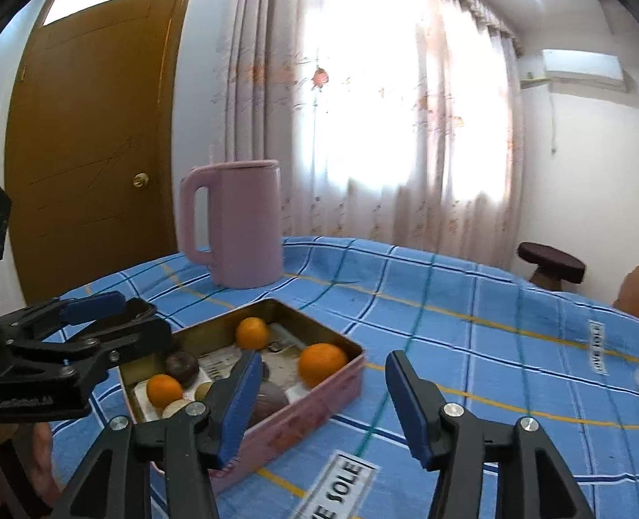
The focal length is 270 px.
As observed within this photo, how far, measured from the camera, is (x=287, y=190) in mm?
1088

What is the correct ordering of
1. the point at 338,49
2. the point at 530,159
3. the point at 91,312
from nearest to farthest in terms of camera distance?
the point at 91,312, the point at 338,49, the point at 530,159

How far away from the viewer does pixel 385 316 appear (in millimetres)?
370

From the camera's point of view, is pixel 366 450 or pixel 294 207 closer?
pixel 366 450

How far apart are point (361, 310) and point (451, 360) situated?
15.3 cm

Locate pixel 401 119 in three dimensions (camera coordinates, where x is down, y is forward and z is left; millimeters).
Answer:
(-738, 1248, -421)

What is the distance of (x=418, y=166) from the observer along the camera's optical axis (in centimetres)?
131.8

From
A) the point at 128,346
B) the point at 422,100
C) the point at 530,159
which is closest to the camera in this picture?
the point at 128,346

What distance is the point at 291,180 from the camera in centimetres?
107.6

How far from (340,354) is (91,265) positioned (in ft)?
3.53

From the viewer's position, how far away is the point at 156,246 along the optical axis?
3.264ft

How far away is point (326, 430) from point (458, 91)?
188.2cm

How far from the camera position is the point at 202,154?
2.920 ft

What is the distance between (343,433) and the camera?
0.19 meters

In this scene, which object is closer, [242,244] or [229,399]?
[229,399]

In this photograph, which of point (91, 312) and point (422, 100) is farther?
point (422, 100)

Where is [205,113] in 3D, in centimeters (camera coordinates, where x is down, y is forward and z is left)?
(-54.9, 84.4, 41.6)

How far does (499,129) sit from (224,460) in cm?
238.3

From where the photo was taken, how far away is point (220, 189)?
410mm

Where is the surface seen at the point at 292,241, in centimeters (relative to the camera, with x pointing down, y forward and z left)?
(-3.9, 57.6, 5.8)

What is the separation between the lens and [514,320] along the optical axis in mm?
320

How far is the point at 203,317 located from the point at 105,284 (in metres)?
0.23

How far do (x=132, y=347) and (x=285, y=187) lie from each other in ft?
3.39
